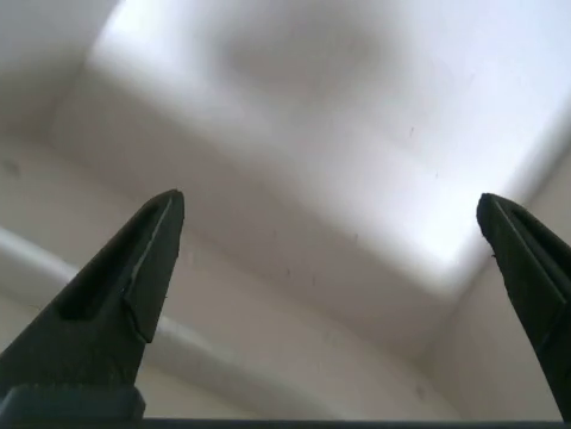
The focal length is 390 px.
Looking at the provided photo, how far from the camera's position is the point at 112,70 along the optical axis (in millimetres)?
255

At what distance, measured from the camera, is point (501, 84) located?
0.936ft

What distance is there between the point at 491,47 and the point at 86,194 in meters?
0.29

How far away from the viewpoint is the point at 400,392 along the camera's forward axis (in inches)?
9.43

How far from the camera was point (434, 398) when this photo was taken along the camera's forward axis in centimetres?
26.0

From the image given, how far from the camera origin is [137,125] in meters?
0.26

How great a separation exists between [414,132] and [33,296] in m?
0.26

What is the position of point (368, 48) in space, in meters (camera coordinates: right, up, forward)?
(0.059, 0.117, 0.271)

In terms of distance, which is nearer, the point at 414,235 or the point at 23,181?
the point at 23,181

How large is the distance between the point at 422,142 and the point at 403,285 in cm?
11.4

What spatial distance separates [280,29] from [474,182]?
0.623 feet

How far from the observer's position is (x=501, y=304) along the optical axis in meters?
0.27

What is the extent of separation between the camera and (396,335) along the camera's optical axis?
0.31 metres

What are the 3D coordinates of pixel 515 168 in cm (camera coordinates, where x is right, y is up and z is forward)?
(18.7, 3.7, 30.4)

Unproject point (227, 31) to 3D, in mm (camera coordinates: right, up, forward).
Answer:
(-38, 122, 260)

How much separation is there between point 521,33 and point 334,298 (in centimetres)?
23.9

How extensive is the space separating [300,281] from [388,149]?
12.0 centimetres

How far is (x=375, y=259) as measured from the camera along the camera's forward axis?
0.987 ft

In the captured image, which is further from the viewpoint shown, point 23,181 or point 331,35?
point 331,35

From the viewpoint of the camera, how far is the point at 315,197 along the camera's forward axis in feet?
0.94
